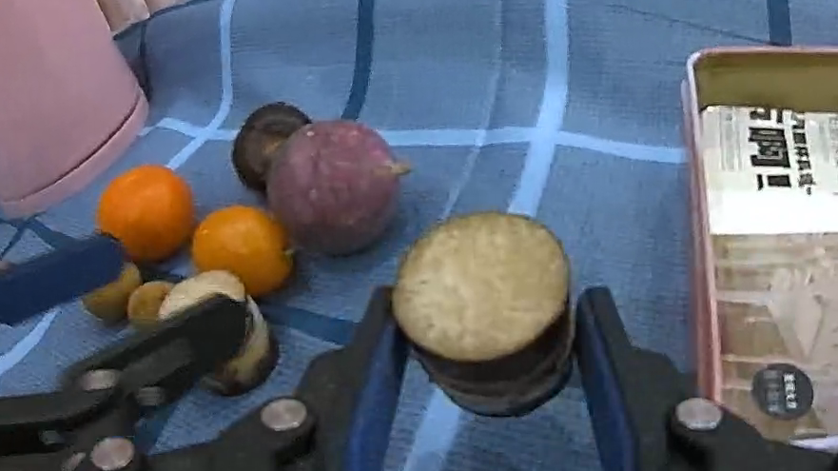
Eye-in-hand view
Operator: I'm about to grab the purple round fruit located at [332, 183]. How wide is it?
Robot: approx. 1.9 inches
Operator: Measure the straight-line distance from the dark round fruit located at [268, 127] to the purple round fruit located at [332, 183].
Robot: approx. 2.9 inches
